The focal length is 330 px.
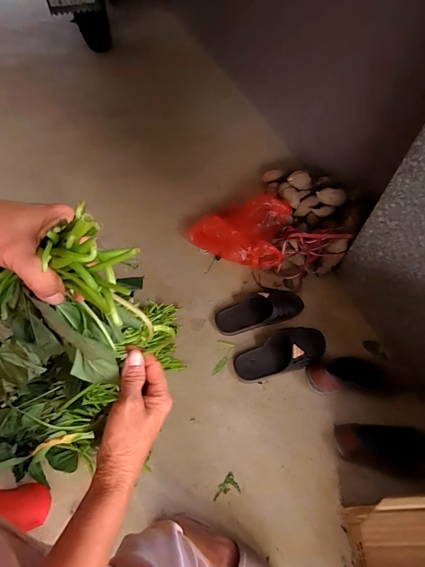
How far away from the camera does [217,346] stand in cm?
90.2

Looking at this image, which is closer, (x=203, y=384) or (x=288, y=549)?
(x=288, y=549)

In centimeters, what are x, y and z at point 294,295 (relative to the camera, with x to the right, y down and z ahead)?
(24.8, 3.5, 99.5)

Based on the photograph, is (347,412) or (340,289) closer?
(347,412)

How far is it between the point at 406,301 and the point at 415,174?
320 millimetres

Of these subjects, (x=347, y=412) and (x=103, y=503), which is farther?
(x=347, y=412)

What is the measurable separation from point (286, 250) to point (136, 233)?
19.62 inches

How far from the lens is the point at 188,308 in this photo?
37.89 inches

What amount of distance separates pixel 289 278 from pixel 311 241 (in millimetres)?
139

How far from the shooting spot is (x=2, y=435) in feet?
2.174

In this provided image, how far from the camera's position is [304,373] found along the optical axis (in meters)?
0.862

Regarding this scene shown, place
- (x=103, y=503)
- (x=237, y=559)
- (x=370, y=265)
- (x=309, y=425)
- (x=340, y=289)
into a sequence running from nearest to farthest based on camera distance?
(x=103, y=503)
(x=237, y=559)
(x=309, y=425)
(x=370, y=265)
(x=340, y=289)

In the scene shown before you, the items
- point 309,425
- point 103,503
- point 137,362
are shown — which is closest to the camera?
point 103,503

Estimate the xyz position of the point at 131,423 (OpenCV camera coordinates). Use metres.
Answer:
(-0.074, 0.127, 0.303)

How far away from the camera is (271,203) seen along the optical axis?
1069mm

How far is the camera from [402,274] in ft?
2.712

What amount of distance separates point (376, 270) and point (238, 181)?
76.9 centimetres

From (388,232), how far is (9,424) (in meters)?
0.953

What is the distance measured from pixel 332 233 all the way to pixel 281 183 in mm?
325

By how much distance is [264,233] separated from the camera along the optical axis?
1173 mm

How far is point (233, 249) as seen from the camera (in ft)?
3.458

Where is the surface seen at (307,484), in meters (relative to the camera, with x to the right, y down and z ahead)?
(0.206, 0.434, 0.718)

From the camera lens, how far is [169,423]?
2.555 ft
